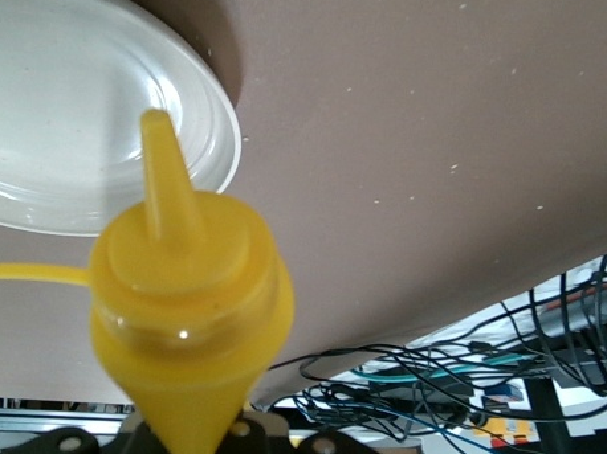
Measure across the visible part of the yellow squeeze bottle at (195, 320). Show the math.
Physical size ~ 3.6 cm
Opposite edges: (90, 282), (277, 351)
Size in the image = sqrt((277 - 90)**2 + (351 - 282)**2) = 199 px
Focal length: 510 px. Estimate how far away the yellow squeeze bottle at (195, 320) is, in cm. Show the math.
Distance from the camera = focal length * physical size / size in the image = 510 * 3.6 / 199 = 9.2 cm
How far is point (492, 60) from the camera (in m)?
0.25
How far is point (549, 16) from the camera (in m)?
0.23
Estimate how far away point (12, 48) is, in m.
0.23
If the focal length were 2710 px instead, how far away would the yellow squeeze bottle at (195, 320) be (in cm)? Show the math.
Distance from the camera = focal length * physical size / size in the image = 2710 * 3.6 / 199 = 49.0 cm
